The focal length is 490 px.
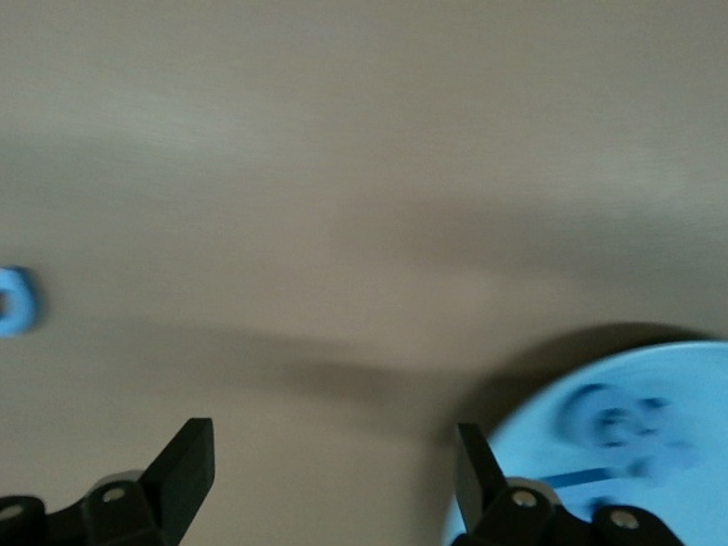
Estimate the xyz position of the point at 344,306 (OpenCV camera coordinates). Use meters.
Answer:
(-0.008, 0.014, 0.198)

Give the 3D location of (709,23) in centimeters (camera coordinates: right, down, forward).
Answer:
(12.4, -8.9, 17.2)

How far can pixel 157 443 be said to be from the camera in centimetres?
21.5

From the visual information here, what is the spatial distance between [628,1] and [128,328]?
23.2cm

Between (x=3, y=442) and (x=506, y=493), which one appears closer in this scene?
(x=506, y=493)

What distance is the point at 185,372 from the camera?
8.19 inches

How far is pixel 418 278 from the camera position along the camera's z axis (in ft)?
0.636

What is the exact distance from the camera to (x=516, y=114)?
18.1cm

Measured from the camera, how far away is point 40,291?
0.205m

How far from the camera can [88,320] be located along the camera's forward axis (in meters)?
0.207

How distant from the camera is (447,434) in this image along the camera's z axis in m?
0.205

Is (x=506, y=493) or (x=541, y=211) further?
(x=541, y=211)

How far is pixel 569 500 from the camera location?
0.634 ft

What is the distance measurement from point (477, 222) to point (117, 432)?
0.590 feet

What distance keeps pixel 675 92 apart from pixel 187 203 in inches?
7.49

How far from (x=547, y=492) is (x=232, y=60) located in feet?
0.590

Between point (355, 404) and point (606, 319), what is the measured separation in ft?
0.352

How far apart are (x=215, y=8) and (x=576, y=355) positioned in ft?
0.640

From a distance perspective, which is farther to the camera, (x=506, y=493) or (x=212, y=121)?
(x=212, y=121)

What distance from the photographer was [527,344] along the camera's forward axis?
0.196 m

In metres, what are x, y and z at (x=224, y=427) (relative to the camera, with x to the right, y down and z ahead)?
(-0.061, 0.067, 0.211)
